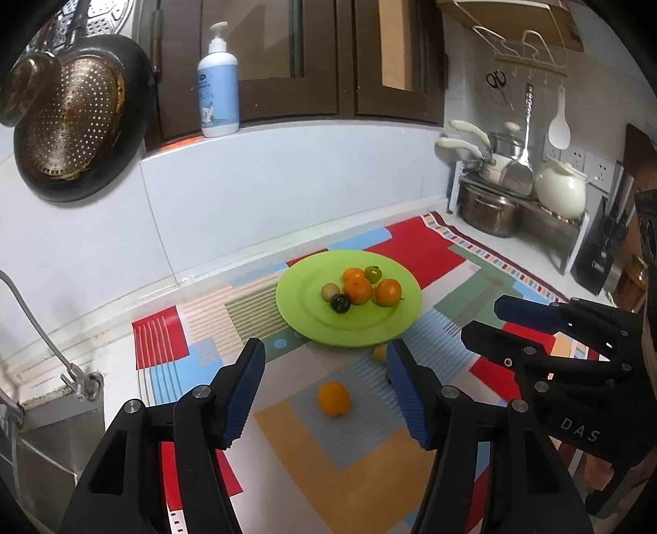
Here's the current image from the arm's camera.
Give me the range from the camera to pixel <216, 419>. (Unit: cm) That's 6.6 cm.
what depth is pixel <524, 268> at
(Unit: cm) Estimated at 44.6 cm.
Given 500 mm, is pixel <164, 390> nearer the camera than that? yes
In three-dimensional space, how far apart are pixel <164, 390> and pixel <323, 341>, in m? I get 0.217 m.
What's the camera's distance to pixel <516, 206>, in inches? It's 19.5 in away.
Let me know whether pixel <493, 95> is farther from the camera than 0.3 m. yes
